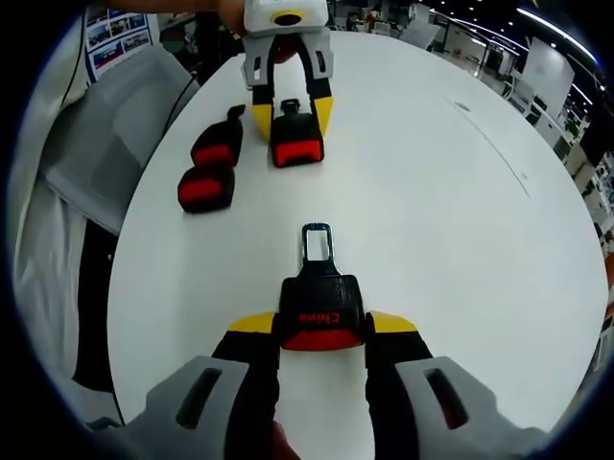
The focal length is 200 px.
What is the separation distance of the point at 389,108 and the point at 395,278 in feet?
0.856

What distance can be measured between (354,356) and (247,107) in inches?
13.78

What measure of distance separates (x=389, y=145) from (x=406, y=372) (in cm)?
23.3

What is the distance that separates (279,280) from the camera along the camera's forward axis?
0.143 meters

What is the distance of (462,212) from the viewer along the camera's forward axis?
17.4 centimetres

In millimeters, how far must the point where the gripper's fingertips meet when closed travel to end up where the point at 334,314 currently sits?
21

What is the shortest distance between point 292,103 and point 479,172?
0.282m

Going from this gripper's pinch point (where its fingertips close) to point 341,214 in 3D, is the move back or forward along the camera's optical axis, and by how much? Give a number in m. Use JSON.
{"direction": "forward", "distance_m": 0.046}

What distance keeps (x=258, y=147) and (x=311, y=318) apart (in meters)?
0.195

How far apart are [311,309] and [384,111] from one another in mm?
286

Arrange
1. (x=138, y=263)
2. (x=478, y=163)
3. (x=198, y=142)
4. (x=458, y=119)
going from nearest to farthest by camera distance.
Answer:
(x=138, y=263) < (x=198, y=142) < (x=478, y=163) < (x=458, y=119)

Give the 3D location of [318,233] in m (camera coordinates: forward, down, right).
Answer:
(0.154, 0.003, 0.004)

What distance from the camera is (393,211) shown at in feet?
0.567

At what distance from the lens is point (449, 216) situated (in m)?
0.171

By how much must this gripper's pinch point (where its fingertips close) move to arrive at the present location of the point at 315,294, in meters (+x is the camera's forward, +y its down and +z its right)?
(-0.004, -0.022, -0.002)

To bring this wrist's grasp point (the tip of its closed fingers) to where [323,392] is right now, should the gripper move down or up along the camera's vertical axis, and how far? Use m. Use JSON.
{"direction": "down", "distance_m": 0.046}

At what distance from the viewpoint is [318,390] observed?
103 millimetres

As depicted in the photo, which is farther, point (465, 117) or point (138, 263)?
point (465, 117)

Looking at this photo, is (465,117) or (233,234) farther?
(465,117)

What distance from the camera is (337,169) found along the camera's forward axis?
198 mm

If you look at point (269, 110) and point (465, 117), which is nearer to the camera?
point (269, 110)

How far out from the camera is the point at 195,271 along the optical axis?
14.5 cm

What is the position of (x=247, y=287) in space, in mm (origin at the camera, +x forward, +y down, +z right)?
(140, 42, -47)

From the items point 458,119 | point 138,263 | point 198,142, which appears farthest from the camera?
point 458,119

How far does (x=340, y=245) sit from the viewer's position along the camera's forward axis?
0.157 m

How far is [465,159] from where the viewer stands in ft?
0.704

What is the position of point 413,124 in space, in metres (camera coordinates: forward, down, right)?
(0.243, -0.155, 0.148)
